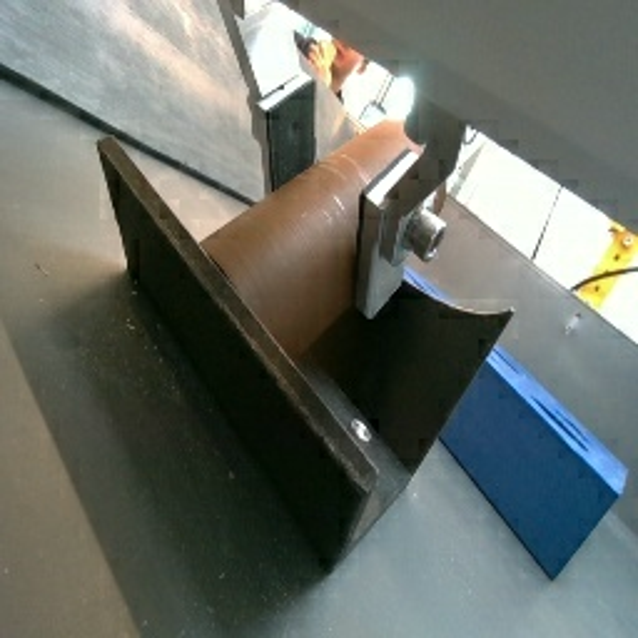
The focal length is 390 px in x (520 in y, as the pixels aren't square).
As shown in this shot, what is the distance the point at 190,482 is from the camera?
0.103m

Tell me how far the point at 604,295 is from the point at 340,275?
1.952ft

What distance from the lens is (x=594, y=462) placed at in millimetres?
224

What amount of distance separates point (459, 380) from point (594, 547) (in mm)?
250

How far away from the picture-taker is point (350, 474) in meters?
0.082

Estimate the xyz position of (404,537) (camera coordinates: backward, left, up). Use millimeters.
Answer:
(-149, -36, -63)

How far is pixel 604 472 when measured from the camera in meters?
0.219

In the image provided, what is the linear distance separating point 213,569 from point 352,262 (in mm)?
78

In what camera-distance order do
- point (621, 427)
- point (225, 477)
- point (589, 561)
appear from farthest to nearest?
point (621, 427) > point (589, 561) > point (225, 477)

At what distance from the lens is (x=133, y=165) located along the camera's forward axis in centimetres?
12.3

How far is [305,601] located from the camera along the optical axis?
0.325ft

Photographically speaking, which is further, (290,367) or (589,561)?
(589,561)

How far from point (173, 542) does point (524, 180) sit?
99.91 inches

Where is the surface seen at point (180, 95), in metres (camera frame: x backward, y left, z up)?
(-0.334, 0.113, 0.145)

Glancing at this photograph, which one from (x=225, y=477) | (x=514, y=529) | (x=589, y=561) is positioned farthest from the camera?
(x=589, y=561)

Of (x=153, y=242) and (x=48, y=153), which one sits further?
(x=48, y=153)

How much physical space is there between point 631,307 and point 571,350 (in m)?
1.822

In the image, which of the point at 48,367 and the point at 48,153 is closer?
the point at 48,367

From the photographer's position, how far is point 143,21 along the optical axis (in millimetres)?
306

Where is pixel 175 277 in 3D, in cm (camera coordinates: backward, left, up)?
(-11.7, 4.1, 0.9)

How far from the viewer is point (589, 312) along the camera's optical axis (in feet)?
1.668

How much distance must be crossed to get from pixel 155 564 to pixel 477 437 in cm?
21.1

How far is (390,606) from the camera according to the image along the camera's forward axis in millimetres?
117
